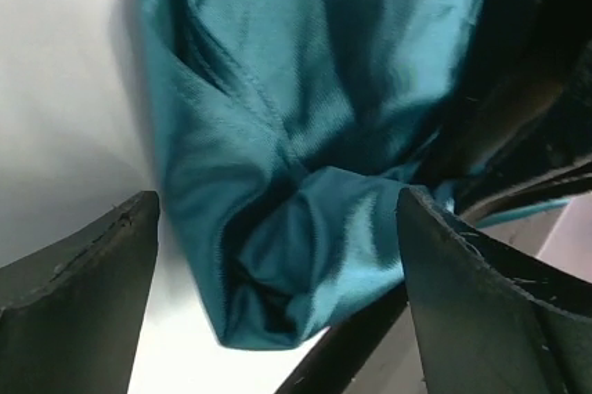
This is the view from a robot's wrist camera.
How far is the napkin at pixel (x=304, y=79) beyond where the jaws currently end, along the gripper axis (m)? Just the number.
0.055

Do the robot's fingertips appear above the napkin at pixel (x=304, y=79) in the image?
no

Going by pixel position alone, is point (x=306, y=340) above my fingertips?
no

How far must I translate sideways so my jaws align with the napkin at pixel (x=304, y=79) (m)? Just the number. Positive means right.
0.010

